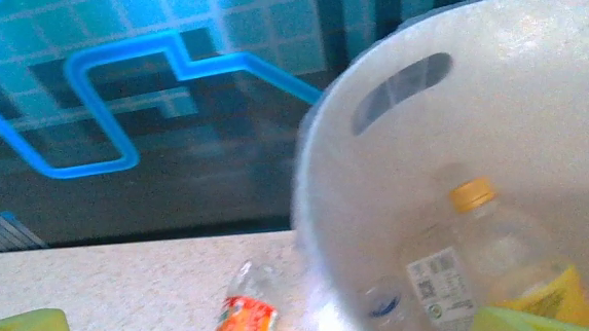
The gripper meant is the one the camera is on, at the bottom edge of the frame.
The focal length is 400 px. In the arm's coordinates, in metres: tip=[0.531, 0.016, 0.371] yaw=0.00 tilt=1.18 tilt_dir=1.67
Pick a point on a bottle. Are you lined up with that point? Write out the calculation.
Bottle: at (491, 248)
Going straight down, the gripper lands: below the picture
Offset right in the picture ~ 0.138 m
Offset up in the picture ~ 0.138 m
Picture right, in the arm's axes = (cos(yaw), sin(yaw)) = (cos(0.00), sin(0.00)) = (1.000, 0.000)
Picture up, in the arm's axes = (-sin(yaw), cos(yaw)) = (0.000, 1.000)
Move = offset right * picture right + offset up * picture up = 0.138 * (1.000, 0.000) + 0.138 * (0.000, 1.000) = (0.138, 0.138) m
Goal = tip + move = (0.531, 0.016) + (0.138, 0.138) = (0.669, 0.154) m
Distance to move = sqrt(0.138**2 + 0.138**2) = 0.195 m
Lined up (within 0.02 m)? 0.195 >= 0.02, so no
